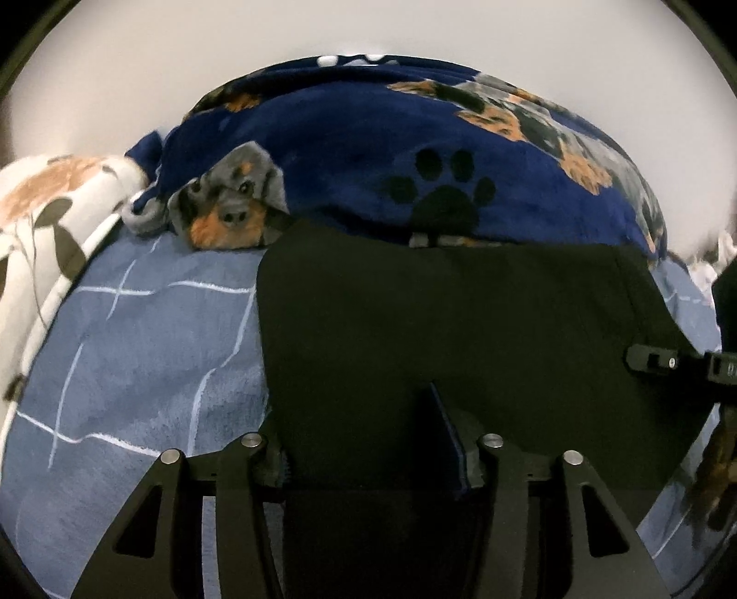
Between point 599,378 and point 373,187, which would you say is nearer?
point 599,378

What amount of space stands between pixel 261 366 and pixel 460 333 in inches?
3.88

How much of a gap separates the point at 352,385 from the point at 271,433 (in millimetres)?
40

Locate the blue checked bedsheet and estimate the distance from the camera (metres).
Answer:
(137,350), 0.126 metres

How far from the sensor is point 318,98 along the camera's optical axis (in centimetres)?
18.2

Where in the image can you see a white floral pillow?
(41,216)

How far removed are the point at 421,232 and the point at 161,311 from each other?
0.191 meters

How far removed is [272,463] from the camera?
0.069m

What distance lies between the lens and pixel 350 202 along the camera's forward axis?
17.9 centimetres

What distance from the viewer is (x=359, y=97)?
178 millimetres

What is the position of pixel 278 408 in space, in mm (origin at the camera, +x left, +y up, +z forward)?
(34, -36, 99)

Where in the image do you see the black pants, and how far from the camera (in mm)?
(460,317), 138 mm

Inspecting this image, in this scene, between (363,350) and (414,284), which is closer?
(363,350)

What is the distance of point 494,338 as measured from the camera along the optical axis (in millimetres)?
131

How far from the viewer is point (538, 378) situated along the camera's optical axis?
0.387 ft

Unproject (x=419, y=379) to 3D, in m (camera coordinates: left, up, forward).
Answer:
(-0.021, -0.029, 0.117)

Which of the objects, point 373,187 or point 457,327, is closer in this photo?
point 457,327

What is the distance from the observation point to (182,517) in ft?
0.148

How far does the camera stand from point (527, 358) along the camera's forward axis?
124mm

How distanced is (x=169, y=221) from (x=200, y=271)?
0.095 meters
